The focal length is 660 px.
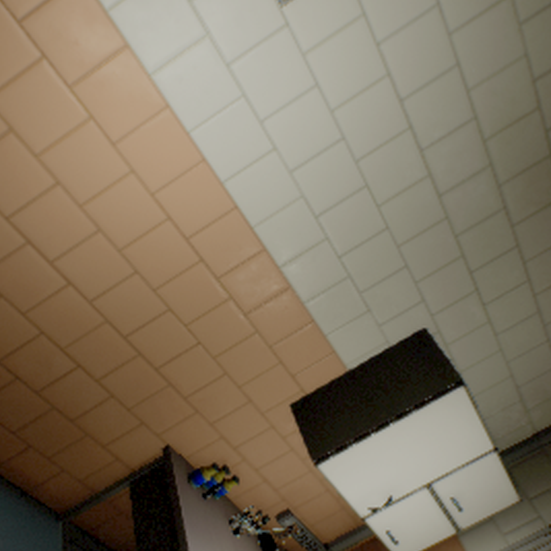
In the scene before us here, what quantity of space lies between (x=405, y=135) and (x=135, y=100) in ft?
3.57

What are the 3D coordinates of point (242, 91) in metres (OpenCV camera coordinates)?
(-0.13, -0.65, 2.48)

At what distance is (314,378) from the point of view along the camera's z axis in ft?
11.1

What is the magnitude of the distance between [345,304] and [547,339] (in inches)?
50.7

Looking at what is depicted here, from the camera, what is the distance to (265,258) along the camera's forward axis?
9.52 ft

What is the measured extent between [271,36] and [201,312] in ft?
3.91

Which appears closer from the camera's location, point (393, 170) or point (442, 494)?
point (393, 170)

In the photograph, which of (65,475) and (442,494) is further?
(442,494)

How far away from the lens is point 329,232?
2918 millimetres

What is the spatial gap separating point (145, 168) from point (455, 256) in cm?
153

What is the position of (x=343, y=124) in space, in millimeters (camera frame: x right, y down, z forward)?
(254, -570, 2662)

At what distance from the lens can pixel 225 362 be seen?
3.17 metres

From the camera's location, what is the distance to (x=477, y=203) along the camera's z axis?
305cm

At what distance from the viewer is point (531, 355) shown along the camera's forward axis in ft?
12.3

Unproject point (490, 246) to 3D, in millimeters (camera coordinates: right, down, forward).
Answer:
(998, -117, 3215)

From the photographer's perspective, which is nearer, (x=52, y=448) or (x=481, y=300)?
(x=52, y=448)

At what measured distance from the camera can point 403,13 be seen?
8.17 feet

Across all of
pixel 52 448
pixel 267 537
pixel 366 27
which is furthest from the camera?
pixel 267 537

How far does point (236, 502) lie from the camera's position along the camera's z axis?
379cm

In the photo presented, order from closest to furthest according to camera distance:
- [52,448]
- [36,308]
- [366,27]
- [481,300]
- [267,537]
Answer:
[366,27] < [36,308] < [52,448] < [481,300] < [267,537]

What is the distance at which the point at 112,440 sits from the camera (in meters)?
3.25

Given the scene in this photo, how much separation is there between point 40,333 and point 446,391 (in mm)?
1852

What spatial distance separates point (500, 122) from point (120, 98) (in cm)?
155
